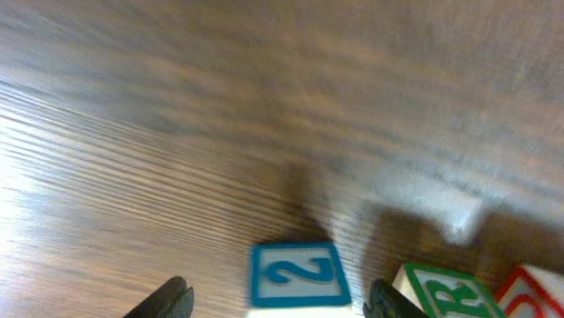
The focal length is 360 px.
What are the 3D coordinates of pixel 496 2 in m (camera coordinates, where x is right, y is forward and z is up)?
(0.055, 0.094, 0.040)

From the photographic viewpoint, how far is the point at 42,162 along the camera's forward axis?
10.8 centimetres

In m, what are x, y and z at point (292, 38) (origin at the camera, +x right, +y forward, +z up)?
(0.003, 0.096, 0.032)

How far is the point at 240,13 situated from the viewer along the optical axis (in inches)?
3.69

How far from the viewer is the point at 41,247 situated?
0.119 meters

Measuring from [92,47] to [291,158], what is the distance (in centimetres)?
6.3

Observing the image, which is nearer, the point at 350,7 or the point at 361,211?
the point at 350,7

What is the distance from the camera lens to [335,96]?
0.335ft

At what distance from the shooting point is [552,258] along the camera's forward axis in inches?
4.87

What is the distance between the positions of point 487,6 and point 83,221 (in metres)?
0.134

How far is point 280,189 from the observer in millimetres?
113

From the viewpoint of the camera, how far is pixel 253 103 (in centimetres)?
10.3

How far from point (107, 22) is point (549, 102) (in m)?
0.124

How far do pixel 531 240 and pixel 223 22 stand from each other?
120 mm

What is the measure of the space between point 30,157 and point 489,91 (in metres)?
0.136

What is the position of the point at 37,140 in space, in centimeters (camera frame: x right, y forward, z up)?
(-7.3, 10.6, 0.5)

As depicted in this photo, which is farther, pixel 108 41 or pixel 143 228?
pixel 143 228

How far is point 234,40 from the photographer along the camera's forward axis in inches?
3.78

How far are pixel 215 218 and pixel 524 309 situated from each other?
105 millimetres

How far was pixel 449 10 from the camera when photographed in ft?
0.309
